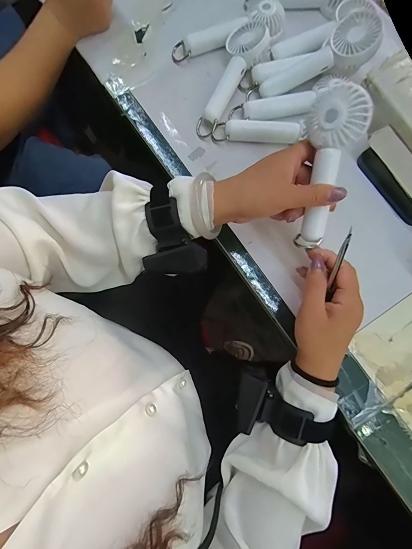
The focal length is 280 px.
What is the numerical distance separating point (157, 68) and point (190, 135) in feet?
0.392

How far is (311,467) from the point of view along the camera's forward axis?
26.5 cm

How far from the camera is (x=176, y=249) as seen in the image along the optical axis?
0.309 metres

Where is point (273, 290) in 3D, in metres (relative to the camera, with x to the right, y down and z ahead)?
(0.084, 0.020, 0.354)

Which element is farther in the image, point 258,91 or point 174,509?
point 258,91

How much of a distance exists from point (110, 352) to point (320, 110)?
29.1 centimetres

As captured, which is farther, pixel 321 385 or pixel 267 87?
pixel 267 87

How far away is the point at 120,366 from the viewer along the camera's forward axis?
0.238 meters

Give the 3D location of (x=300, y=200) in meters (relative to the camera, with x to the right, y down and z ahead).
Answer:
(0.094, -0.074, 0.285)

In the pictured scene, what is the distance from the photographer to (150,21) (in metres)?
0.435

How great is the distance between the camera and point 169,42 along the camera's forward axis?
0.428 m

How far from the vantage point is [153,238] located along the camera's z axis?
321 mm

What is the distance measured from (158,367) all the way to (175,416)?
55mm

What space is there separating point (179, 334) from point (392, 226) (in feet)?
1.263

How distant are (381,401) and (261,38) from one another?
18.71 inches

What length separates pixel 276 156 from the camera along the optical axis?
0.954 ft

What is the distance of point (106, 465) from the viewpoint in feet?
0.629

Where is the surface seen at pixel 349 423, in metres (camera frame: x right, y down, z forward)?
(0.164, 0.171, 0.321)

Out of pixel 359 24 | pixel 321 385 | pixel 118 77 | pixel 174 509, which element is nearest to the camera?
pixel 174 509

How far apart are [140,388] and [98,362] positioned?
0.158 ft

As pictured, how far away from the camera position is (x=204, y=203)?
0.290 metres

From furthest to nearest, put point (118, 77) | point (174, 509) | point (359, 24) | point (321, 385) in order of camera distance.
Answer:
point (118, 77) > point (359, 24) > point (321, 385) > point (174, 509)

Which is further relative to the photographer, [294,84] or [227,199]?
[294,84]
